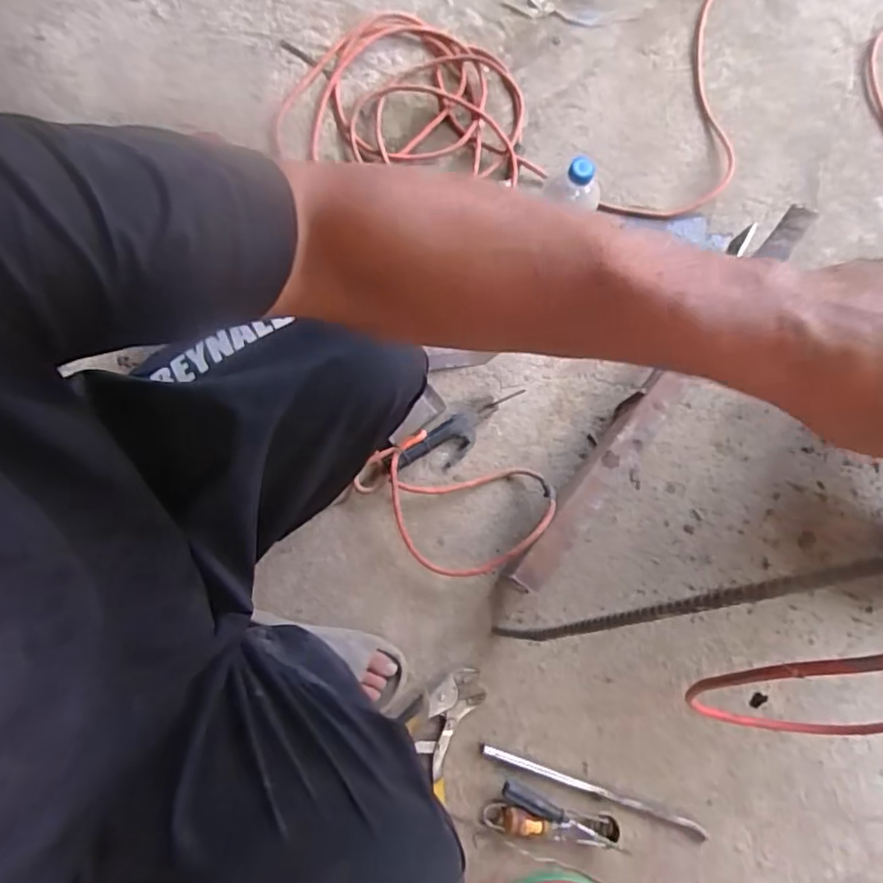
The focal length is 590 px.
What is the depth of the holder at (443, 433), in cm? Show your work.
Edges: (400, 470), (482, 403)
Real size: about 15.9 cm
Size in the image = sqrt((482 - 400)^2 + (470 - 403)^2) = 106 px
Distance = focal length * real size / size in the image = 590 * 15.9 / 106 = 88.5 cm
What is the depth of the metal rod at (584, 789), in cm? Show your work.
Edges: (478, 746), (707, 833)
Real size: about 33.5 cm
Size in the image = sqrt((707 - 478)^2 + (833 - 746)^2) = 245 px
Distance = focal length * real size / size in the image = 590 * 33.5 / 245 = 80.7 cm
